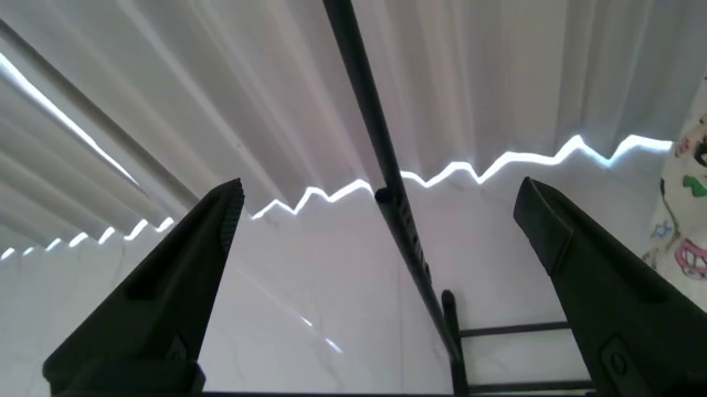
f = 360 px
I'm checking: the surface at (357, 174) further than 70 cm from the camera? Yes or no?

Yes

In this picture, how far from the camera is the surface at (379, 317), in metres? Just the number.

1.114

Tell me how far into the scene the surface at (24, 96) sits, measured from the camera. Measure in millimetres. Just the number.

1075

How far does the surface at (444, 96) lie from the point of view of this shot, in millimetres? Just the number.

1096

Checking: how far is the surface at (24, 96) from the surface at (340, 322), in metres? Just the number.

1.184

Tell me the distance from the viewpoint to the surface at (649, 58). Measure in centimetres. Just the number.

92.9

